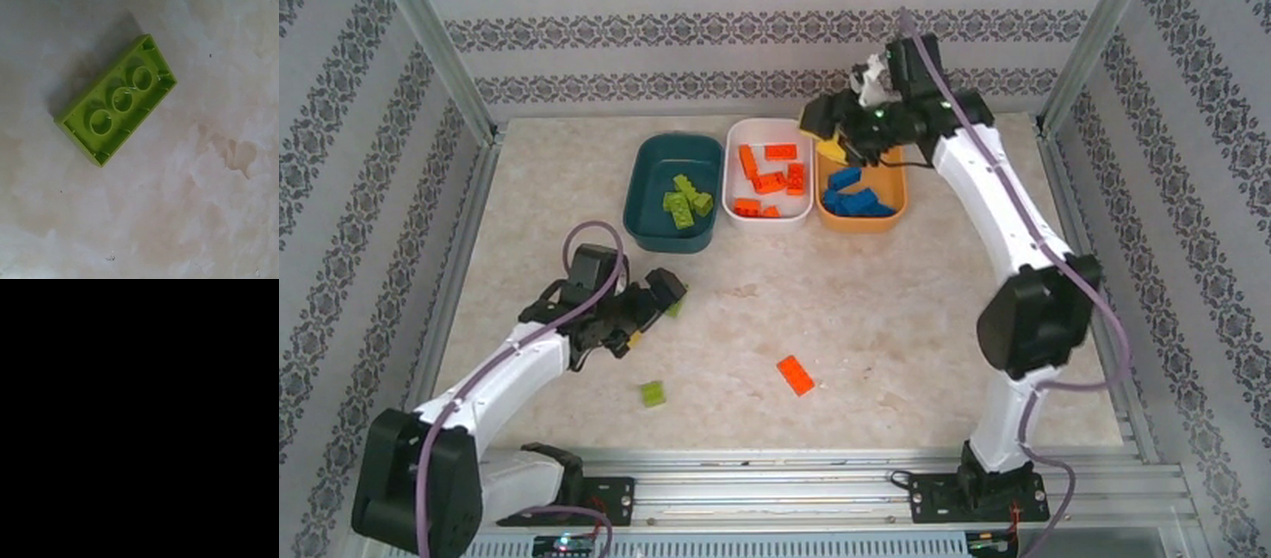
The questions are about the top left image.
**Question:** Tell me the sideways offset of the lime green brick at (116, 99) relative to the end effector. (in millimetres)
**Answer:** left: 8 mm

**Question:** Along the approach axis, how far is the lime green brick at (116, 99) ahead of the jaws (millimetres)?
**Answer:** 82 mm

